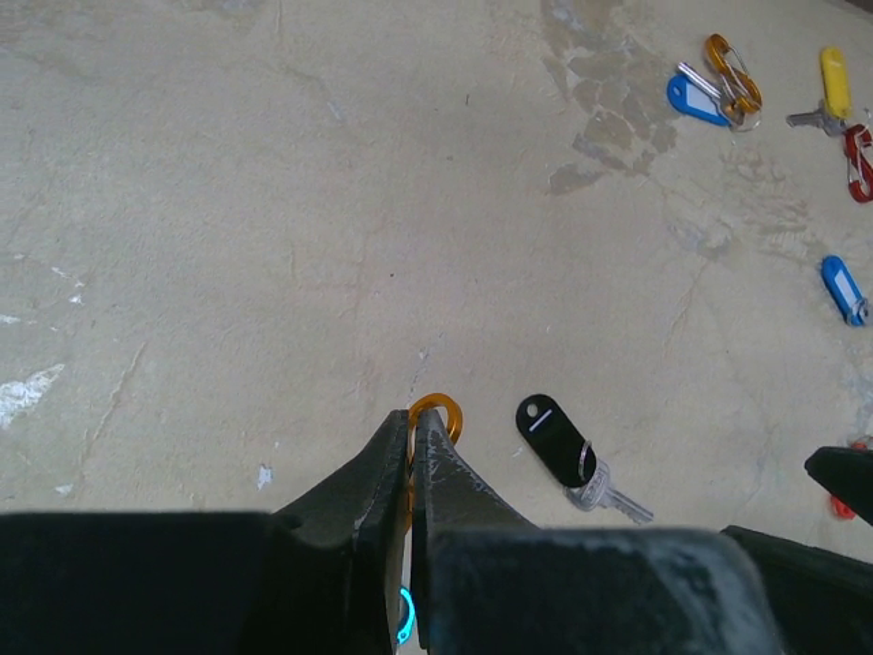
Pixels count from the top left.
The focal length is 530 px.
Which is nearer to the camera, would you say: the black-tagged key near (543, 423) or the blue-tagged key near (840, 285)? the black-tagged key
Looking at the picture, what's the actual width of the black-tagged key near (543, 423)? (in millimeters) approximately 22 mm
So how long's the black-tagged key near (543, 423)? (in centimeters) approximately 4.7 cm
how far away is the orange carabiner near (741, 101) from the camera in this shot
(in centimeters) approximately 30.3 cm
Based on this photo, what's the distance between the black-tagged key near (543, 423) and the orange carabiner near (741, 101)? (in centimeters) approximately 22.4 cm
